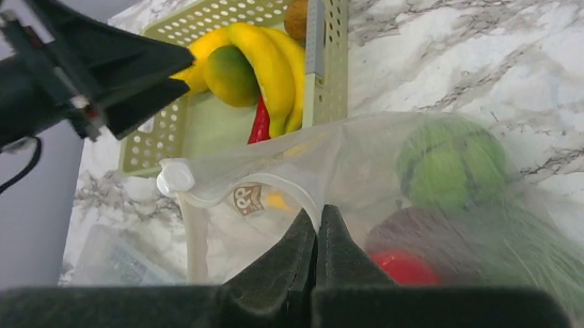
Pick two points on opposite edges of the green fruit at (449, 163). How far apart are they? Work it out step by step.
True size ≈ 8.8 cm
Endpoints: (399, 178), (502, 149)
Size in pixels = sqrt((502 - 399)^2 + (178 - 149)^2) = 107 px
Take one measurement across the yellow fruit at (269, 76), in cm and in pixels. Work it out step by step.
True size ≈ 11.7 cm
Endpoints: (247, 23), (287, 117)
Size in pixels = sqrt((287 - 247)^2 + (117 - 23)^2) = 102 px
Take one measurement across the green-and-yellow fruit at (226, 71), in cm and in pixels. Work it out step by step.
True size ≈ 7.6 cm
Endpoints: (213, 51), (250, 106)
Size in pixels = sqrt((250 - 213)^2 + (106 - 51)^2) = 66 px
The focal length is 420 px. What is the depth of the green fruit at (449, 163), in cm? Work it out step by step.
Distance = focal length * true size / size in pixels = 420 * 8.8 / 107 = 34.5 cm
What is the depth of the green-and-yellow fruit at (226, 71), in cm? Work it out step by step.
Distance = focal length * true size / size in pixels = 420 * 7.6 / 66 = 48.4 cm
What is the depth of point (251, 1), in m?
0.503
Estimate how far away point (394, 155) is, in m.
0.365
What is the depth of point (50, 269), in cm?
72.4
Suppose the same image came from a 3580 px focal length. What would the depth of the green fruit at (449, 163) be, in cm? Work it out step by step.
Distance = focal length * true size / size in pixels = 3580 * 8.8 / 107 = 294.4 cm
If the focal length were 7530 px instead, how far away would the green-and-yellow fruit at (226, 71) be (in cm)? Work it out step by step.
Distance = focal length * true size / size in pixels = 7530 * 7.6 / 66 = 867.1 cm
